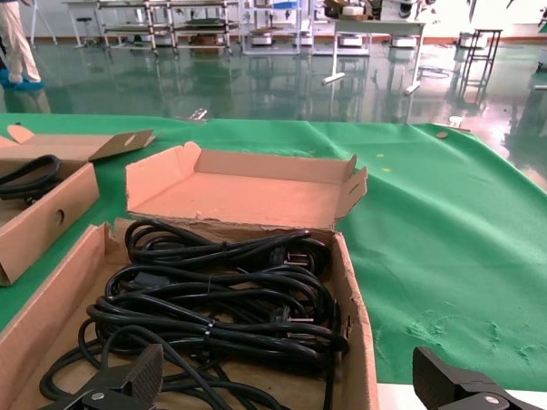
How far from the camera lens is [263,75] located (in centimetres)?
391.4

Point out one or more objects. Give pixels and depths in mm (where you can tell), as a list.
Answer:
- shallow box (30, 226): 358 mm
- cords (221, 299)

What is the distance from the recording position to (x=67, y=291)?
0.981ft

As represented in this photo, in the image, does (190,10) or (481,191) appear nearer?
(481,191)

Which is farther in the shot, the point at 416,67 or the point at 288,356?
the point at 416,67

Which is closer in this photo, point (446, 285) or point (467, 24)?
point (446, 285)

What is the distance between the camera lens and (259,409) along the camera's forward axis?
23.5 centimetres

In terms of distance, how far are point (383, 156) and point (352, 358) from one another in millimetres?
412

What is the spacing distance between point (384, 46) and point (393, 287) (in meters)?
5.297

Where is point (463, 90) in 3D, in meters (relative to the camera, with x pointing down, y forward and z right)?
(-1.109, 3.404, 1.841)

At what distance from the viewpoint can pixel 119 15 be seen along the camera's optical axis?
512.1cm

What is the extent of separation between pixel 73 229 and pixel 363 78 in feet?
12.379

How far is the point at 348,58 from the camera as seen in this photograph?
4.445 metres

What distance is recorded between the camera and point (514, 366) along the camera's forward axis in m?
0.260

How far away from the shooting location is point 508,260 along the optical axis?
0.363m

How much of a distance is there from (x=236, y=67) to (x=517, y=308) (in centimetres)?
435.8

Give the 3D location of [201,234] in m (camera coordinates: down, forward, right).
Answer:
(0.031, 0.370, -0.074)

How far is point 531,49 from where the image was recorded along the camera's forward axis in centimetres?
472.7
